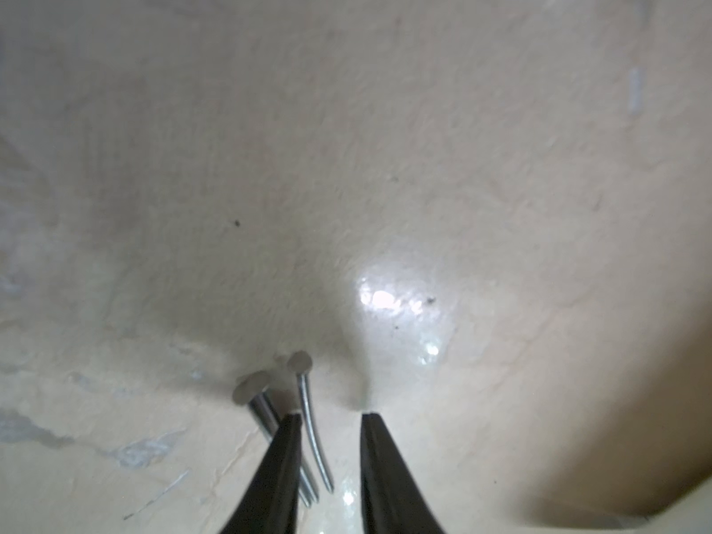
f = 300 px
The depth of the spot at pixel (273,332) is 8.1 cm.
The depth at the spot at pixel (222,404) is 9.0 cm.
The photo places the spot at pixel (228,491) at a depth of 11.3 cm.
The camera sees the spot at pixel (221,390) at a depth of 8.8 cm.
